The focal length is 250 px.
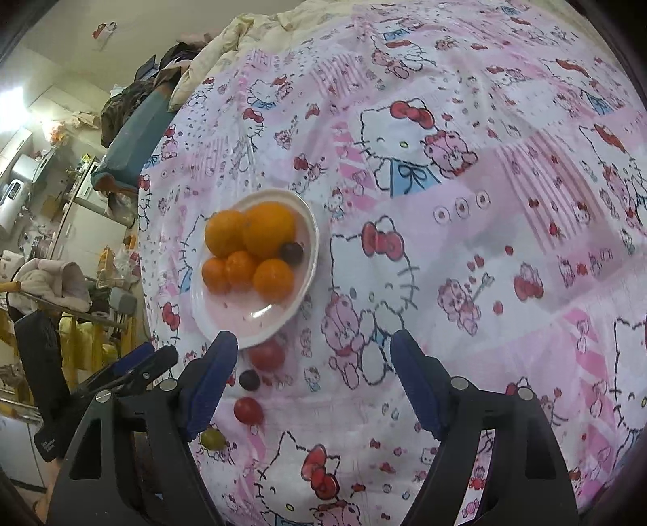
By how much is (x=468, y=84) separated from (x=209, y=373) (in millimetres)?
343

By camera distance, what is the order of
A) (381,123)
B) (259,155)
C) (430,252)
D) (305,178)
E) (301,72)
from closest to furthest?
(430,252) < (381,123) < (305,178) < (259,155) < (301,72)

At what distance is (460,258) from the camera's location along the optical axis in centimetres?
18.1

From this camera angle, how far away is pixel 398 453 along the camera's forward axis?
5.44 inches

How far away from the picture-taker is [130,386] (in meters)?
0.129

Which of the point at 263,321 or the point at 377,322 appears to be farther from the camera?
the point at 263,321

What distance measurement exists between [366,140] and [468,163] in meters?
0.115

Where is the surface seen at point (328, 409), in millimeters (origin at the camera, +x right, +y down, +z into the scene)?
(14, 125, 198)

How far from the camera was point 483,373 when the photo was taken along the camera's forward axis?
0.456 feet

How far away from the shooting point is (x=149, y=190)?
450 millimetres

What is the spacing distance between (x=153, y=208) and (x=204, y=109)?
0.925 feet

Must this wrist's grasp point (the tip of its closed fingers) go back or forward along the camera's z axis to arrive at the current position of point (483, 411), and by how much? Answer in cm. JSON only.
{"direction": "back", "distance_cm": 7.4}

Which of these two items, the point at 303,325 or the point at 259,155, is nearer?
the point at 303,325

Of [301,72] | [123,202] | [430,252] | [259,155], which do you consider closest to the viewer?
[430,252]

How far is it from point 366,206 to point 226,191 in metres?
0.252

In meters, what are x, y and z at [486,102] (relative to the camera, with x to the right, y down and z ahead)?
(0.175, -0.169, 0.163)

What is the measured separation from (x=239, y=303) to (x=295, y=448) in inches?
7.09

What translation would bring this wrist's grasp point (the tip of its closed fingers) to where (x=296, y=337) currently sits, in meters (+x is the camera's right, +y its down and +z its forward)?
(-0.018, 0.030, 0.110)

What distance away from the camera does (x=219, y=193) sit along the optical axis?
380 millimetres

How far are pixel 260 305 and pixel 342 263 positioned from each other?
0.367 feet

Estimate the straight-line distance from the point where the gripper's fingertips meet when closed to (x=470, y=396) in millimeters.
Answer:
84

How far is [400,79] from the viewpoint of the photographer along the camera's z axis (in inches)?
9.58

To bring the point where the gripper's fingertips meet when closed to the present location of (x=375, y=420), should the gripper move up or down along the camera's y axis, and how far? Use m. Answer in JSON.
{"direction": "down", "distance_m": 0.083}

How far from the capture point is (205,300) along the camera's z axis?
310 millimetres

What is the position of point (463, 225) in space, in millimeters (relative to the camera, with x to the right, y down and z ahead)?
(126, -37, 181)

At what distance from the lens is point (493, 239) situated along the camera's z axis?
6.57 inches

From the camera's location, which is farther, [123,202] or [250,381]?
[123,202]
